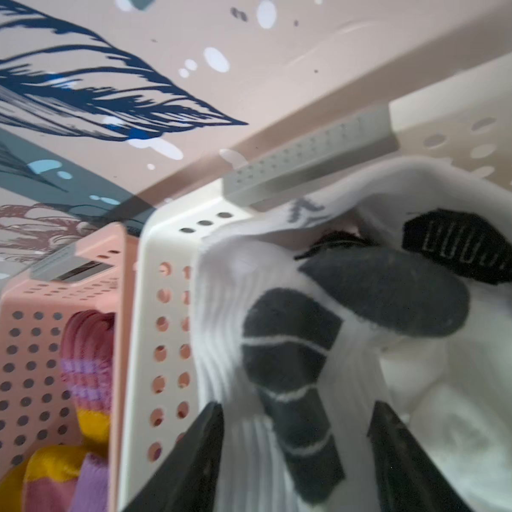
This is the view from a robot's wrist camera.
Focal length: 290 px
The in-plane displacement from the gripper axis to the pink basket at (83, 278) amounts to 19.3cm left and 4.8cm down.
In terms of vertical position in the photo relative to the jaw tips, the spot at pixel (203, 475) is further down.
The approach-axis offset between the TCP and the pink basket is 15.9cm.
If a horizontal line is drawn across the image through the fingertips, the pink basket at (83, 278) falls above it.
